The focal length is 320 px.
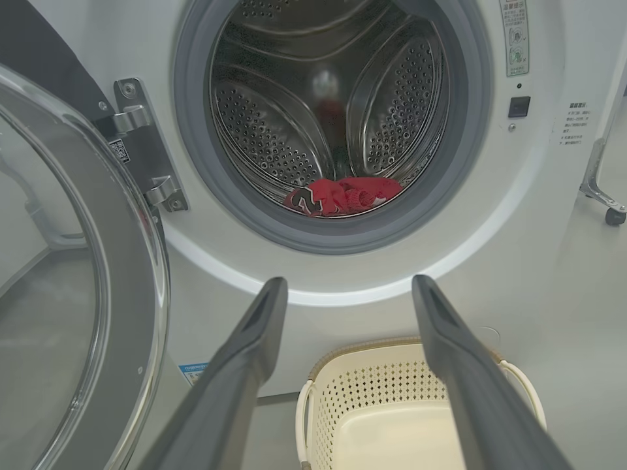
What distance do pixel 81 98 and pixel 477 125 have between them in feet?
1.14

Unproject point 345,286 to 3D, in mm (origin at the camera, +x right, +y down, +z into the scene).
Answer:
(42, 71, 430)

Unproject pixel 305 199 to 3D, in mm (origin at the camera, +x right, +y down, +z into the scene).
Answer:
(-11, -48, 442)

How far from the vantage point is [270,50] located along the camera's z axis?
0.55 m

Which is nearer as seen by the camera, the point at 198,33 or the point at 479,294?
the point at 198,33

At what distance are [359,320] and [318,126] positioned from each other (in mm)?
388

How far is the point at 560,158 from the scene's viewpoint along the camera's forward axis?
0.32m

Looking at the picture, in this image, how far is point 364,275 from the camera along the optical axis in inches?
16.59

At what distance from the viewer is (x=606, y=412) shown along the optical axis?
1.463 ft

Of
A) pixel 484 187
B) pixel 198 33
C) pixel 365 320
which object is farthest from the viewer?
pixel 365 320

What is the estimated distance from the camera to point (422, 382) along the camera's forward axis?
0.48m

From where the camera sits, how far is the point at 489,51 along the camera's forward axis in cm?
28.1

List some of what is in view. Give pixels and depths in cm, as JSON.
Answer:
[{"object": "door hinge", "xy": [145, 153], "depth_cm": 31.8}]

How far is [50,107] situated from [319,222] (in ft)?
0.96

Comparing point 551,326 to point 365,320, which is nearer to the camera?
point 365,320

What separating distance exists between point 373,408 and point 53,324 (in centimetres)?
43.6

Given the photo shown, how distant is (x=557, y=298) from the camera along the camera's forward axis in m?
0.65

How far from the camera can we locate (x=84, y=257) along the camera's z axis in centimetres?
23.4
